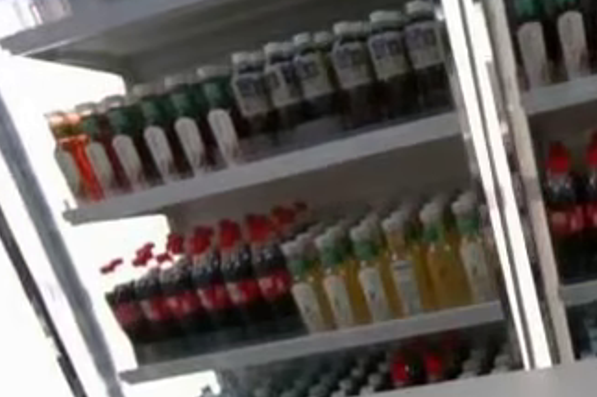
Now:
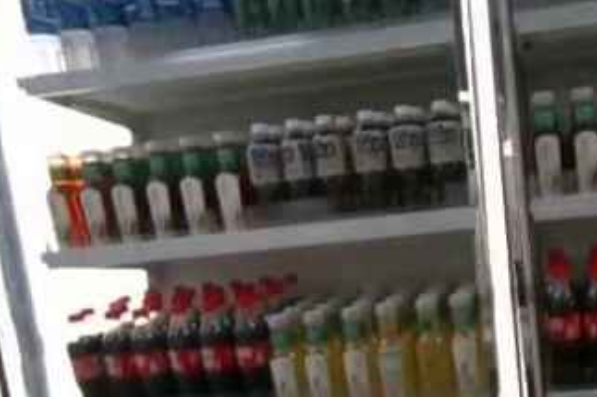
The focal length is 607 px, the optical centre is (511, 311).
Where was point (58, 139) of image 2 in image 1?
[52, 95]
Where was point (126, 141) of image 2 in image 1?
[118, 88]
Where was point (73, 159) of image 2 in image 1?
[70, 115]
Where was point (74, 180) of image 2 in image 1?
[76, 135]
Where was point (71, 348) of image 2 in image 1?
[108, 298]
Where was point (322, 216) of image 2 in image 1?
[316, 140]
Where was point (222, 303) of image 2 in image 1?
[238, 238]
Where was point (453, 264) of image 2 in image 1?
[457, 170]
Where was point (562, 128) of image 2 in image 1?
[546, 12]
